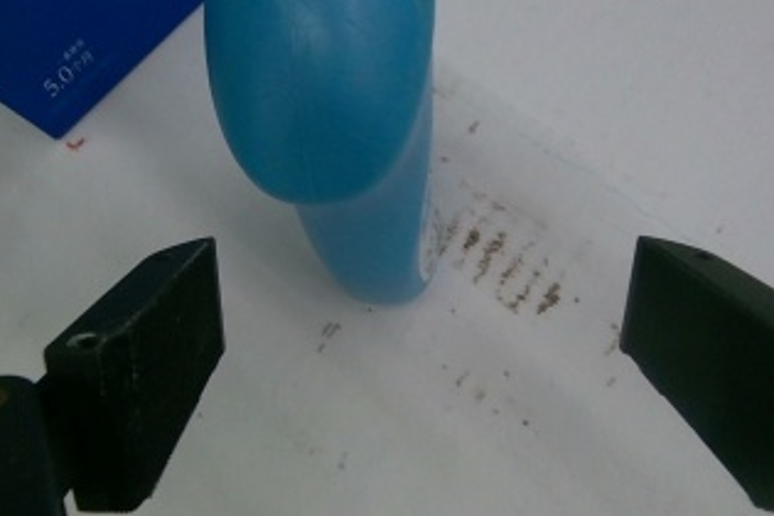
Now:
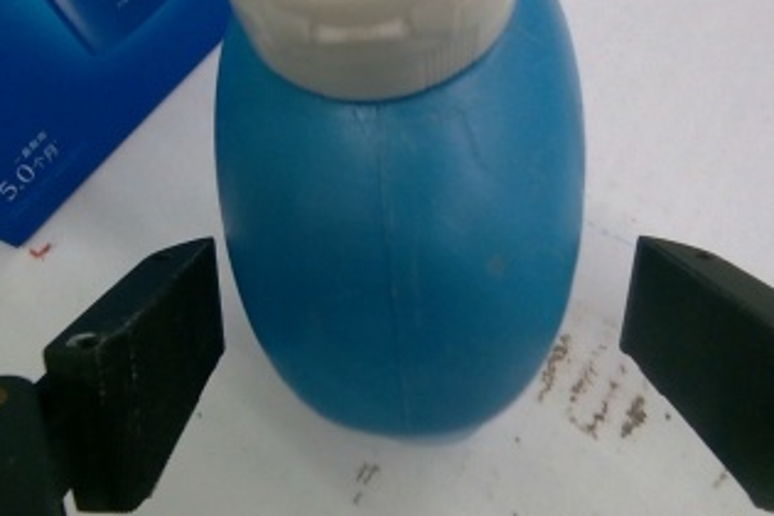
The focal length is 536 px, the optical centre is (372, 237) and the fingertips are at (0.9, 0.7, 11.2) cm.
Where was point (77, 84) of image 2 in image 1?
[110, 0]
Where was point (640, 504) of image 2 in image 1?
[544, 364]
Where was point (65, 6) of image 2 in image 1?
out of view
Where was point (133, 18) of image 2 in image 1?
out of view
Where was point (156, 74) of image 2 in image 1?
out of view
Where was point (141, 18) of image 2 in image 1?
out of view
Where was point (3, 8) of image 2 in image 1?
out of view
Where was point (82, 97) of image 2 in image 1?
[114, 11]
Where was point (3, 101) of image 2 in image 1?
[50, 9]
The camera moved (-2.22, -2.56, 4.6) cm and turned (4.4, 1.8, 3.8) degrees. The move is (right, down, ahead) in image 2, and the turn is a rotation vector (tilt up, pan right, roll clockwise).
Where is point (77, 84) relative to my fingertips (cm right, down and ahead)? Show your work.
Same point in image 1: (110, 0)
Lens distortion: small, but the parallax is too slight for a reliable depth
Depth ≈ 23.5 cm
Right of the camera ≈ -13.1 cm
Down from the camera ≈ -6.8 cm
Offset = (right, down, depth) − fingertips = (-13.1, -6.8, 23.5) − (0.9, 0.7, 11.2) = (-14.0, -7.5, 12.3) cm
If I closed now, would that point be between the fingertips? no
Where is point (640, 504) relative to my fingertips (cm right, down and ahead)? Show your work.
Same point in image 1: (544, 364)
Lens distortion: small
Corrected for the turn = (544, 364) rotated by (-4.4, -1.8, -3.8) degrees = (538, 395)
Parallax in y = 395 − 504 = -109 px
Pixels from centre = 395 − 237 = 158 px
Depth = (focal length × move down − pixels from centre × move ahead) / parallax = (536 × (-2.56) − 158 × 4.6) / (-109) = (-1372.16 − 726.8) / (-109) = -2098.96 / (-109) = 19.3 cm
Right of the camera = (x − centre x) × depth / focal length = (640 − 372) × 19.3 / 536 = 9.7 cm
Down from the camera = (y − centre y) × depth / focal length = (504 − 237) × 19.3 / 536 = 9.6 cm
Offset = (right, down, depth) − fingertips = (9.7, 9.6, 19.3) − (0.9, 0.7, 11.2) = (8.8, 8.9, 8.1) cm
If I closed now, would that point be between the fingertips? no
